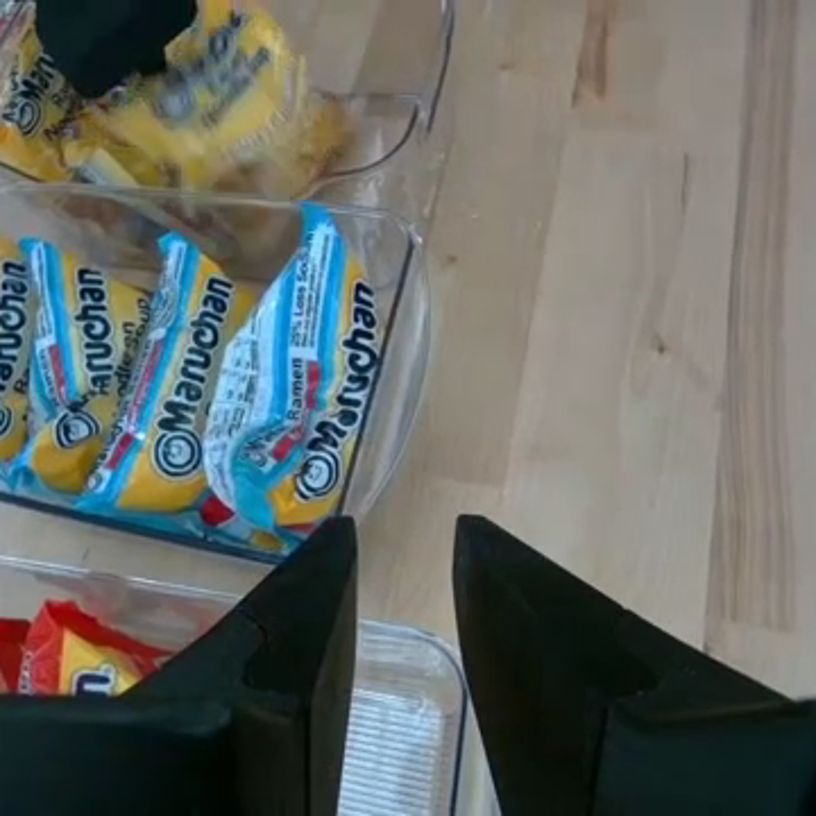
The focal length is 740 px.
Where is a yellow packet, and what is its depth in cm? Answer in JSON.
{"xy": [148, 477], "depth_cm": 30.3}
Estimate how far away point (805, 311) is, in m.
0.359
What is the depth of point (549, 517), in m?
0.345
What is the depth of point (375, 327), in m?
0.290
